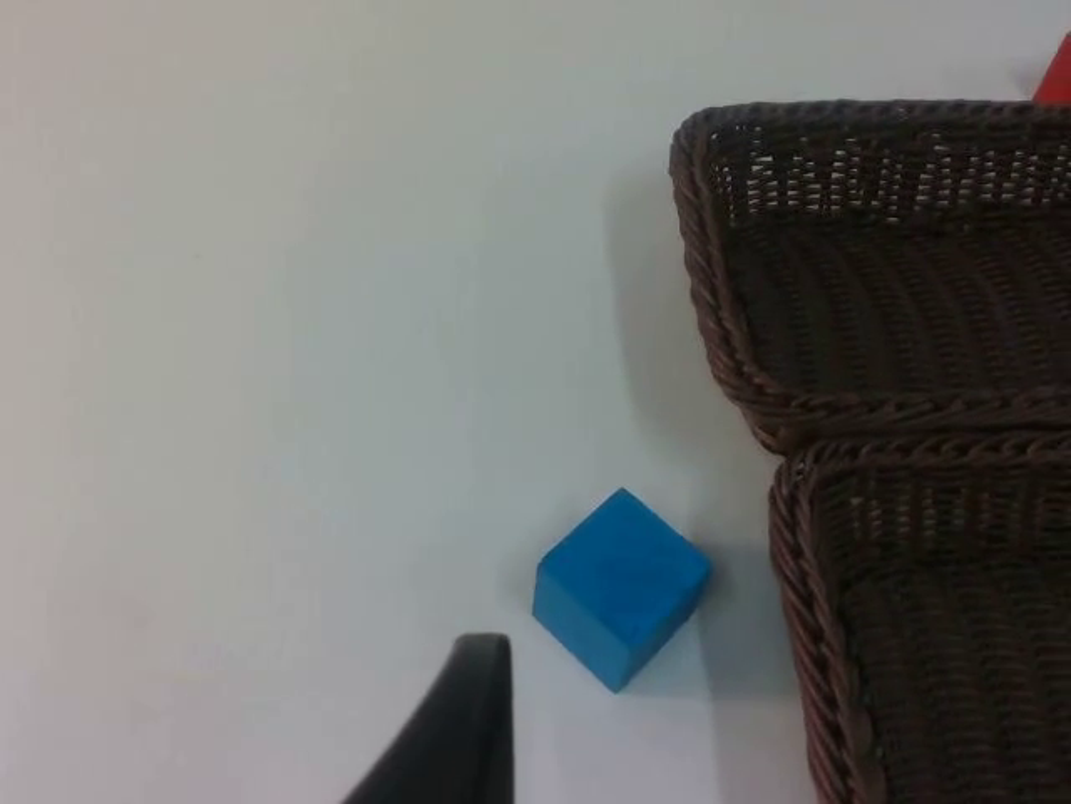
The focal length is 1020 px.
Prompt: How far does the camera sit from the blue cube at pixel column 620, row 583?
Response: 38.6 cm.

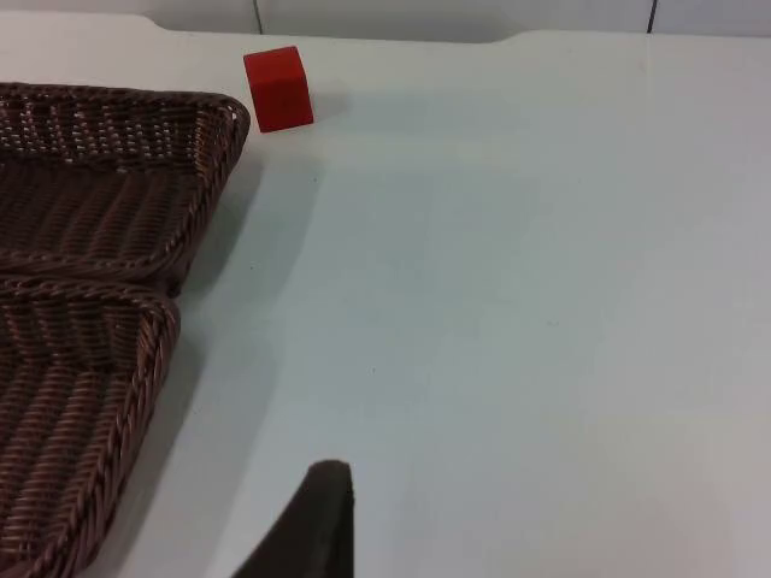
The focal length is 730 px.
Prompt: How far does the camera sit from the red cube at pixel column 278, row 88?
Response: 62.6 cm.

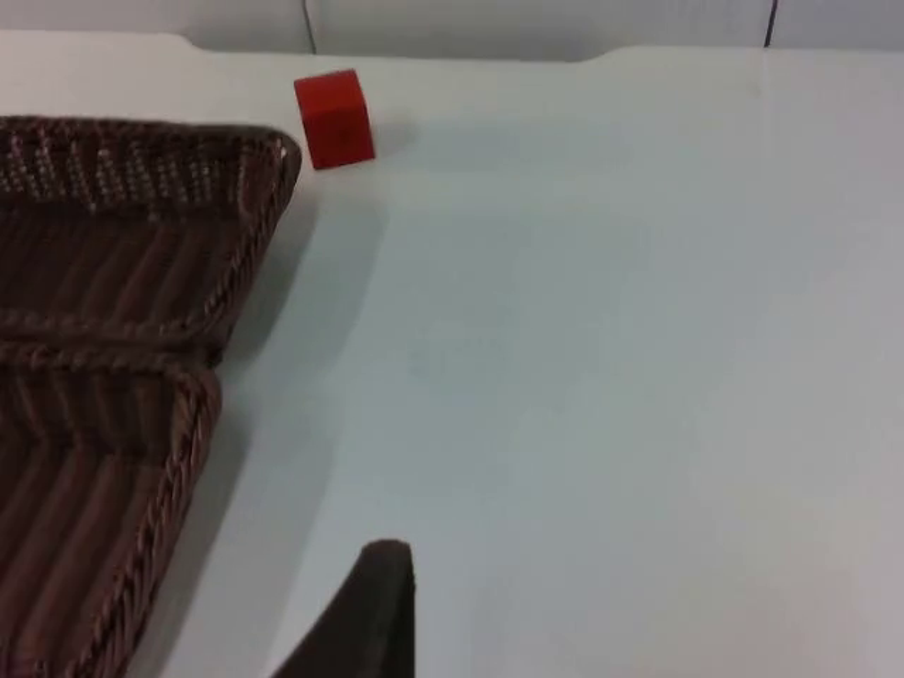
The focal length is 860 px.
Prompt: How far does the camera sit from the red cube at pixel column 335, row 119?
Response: 63.1 cm.

